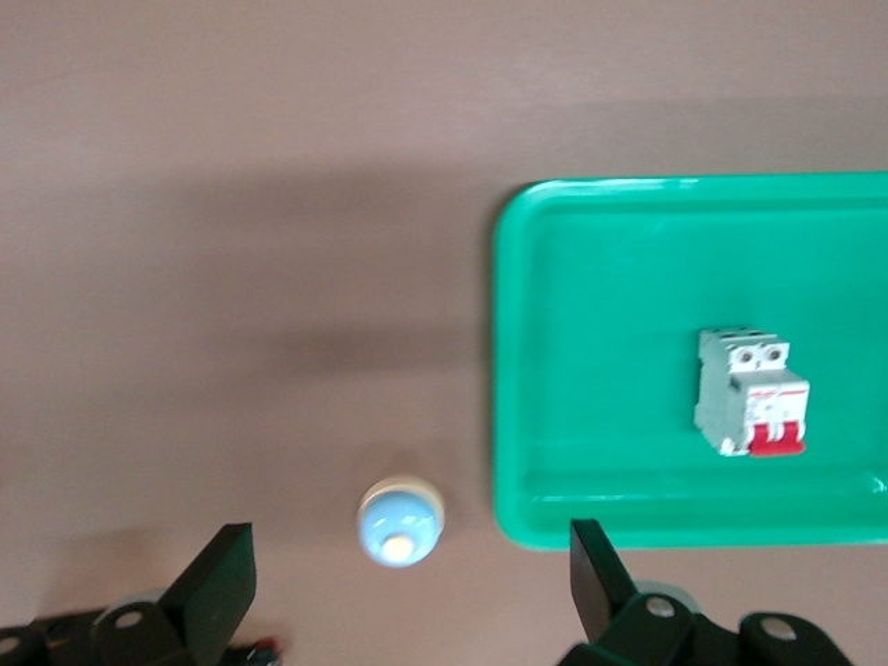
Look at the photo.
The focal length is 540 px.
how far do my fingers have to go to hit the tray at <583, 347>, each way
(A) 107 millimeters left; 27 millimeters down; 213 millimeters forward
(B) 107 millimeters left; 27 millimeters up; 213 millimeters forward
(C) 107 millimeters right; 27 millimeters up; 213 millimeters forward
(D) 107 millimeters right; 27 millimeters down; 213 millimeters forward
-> (C)
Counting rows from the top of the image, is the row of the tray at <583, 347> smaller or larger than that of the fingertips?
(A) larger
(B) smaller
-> (B)
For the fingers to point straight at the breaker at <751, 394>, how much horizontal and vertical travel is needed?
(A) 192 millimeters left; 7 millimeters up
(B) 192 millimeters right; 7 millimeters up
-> (B)
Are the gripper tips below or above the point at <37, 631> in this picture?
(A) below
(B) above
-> (B)
